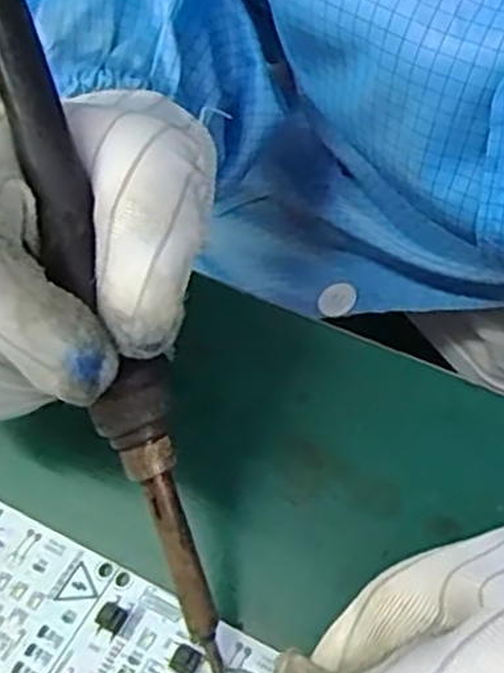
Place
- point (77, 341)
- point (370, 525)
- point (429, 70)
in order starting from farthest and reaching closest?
point (370, 525) > point (429, 70) > point (77, 341)

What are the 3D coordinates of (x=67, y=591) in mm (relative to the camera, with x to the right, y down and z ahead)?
(-50, 70, 235)

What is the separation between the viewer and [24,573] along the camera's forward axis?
24.0 cm

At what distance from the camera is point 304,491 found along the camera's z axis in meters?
0.240

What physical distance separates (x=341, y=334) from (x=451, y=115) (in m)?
0.080

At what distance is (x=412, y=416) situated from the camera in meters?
0.245

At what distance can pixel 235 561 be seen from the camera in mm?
235

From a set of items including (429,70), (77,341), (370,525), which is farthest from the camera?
(370,525)

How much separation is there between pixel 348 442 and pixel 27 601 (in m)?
0.100

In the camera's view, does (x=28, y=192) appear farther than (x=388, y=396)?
No

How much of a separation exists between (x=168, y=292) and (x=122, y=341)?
0.60 inches

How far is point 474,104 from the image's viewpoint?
209 millimetres

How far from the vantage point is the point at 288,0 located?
0.228 metres

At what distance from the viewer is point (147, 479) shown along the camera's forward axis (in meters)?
0.204

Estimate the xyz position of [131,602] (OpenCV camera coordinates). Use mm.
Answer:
(-32, 72, 231)

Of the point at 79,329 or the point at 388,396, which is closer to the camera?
the point at 79,329

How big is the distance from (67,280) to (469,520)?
129 mm

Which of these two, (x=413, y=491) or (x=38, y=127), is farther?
(x=413, y=491)

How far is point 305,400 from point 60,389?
0.090m

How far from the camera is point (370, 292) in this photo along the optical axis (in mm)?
381

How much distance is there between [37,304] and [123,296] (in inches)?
0.74

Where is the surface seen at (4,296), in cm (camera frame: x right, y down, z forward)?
(-5.3, -0.9, 17.8)

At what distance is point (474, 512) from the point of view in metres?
0.227
